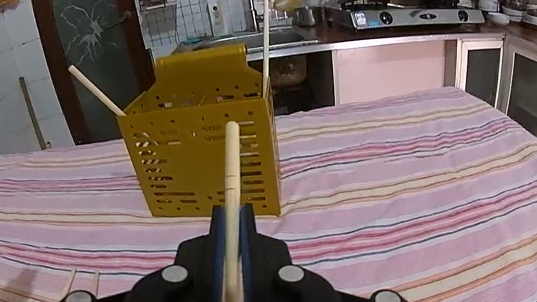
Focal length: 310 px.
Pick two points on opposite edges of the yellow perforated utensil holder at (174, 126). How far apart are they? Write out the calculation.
Real span ≈ 18.2 cm
Opposite edges: (188, 52), (206, 216)
Apparent span = sqrt((206 - 188)^2 + (216 - 52)^2) = 165 px
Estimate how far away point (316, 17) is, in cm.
139.8
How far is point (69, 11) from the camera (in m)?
1.490
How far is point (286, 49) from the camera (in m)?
1.020
